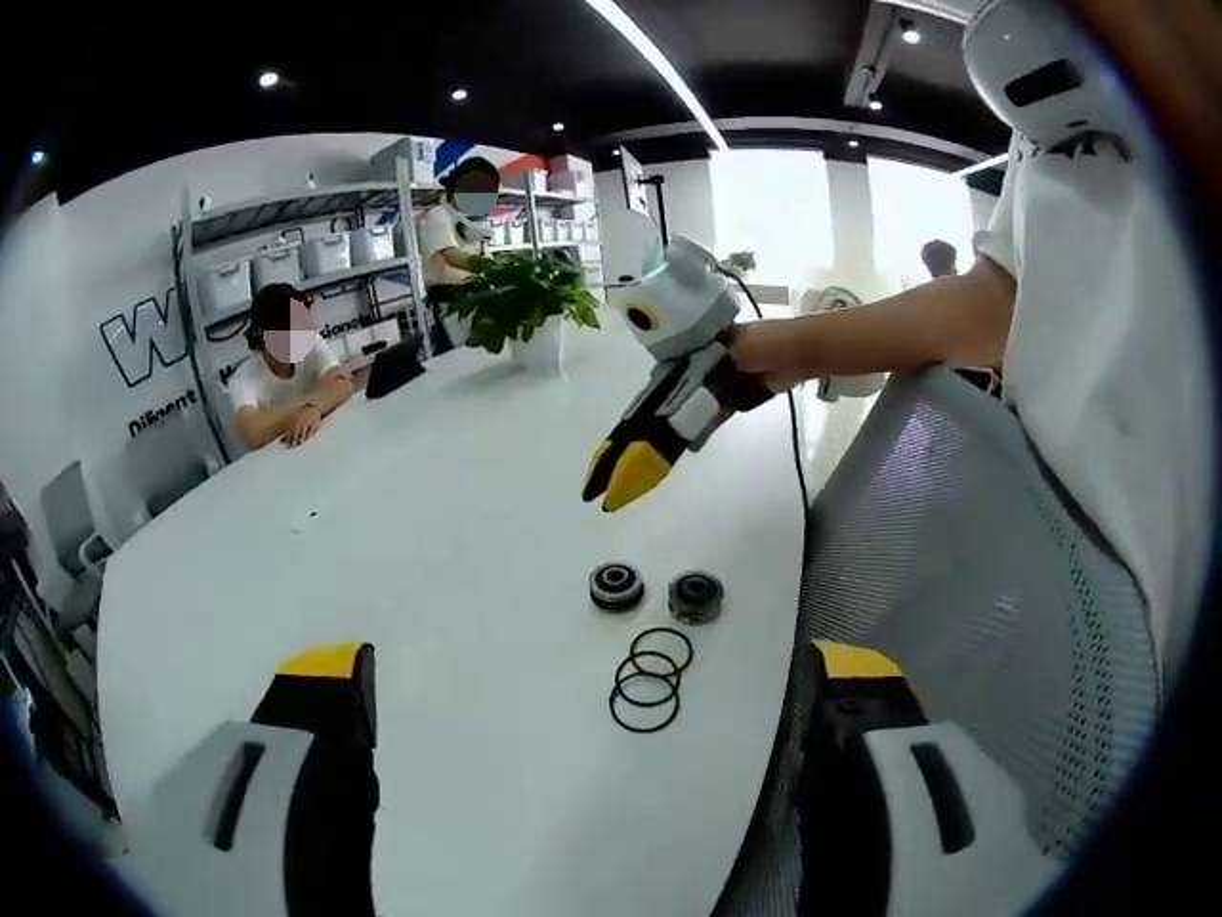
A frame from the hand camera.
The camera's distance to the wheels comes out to 29.6 centimetres.
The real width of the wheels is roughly 4.1 centimetres.
